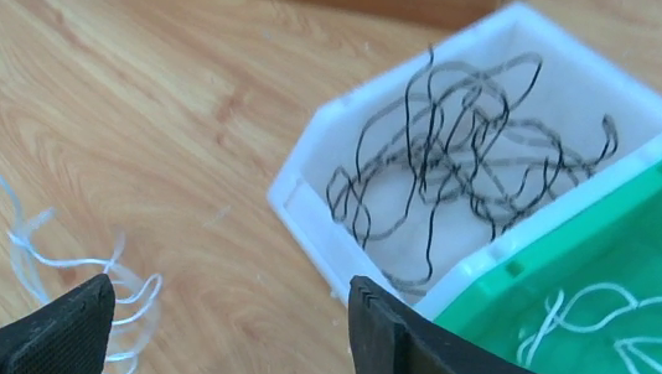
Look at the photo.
I need to know: is the spot at pixel <164, 313> over 0.24 m from the camera? Answer in JSON.
=> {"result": true}
Please report the distance between the lens and the spot at pixel <143, 208>. Measure in meters. Answer in JSON.
=> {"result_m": 0.352}
So how much further back is the spot at pixel <294, 78> than the spot at pixel <567, 99>, then? Measure in meters. Answer in JSON.
=> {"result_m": 0.095}
